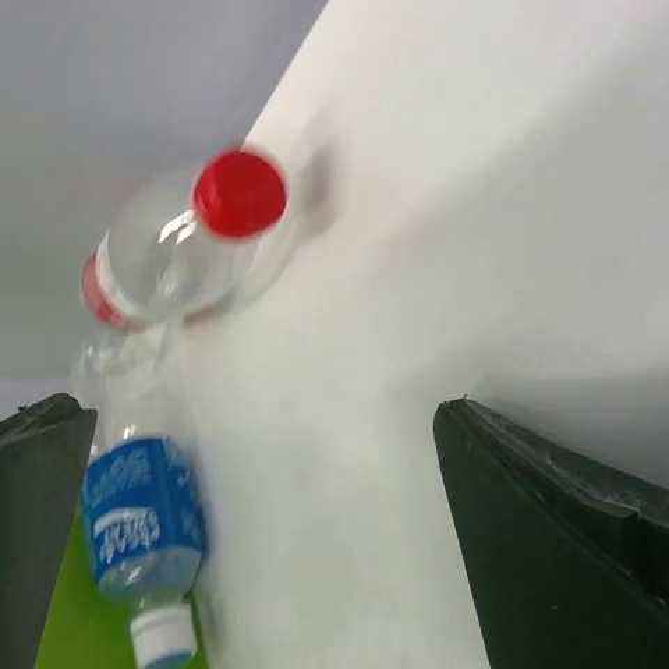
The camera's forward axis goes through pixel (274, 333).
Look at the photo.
### With x right, y down, z forward as the camera axes, give the position of the plastic bottle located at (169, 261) relative to the gripper's fingertips in metres.
(-0.045, -0.051, 0.127)

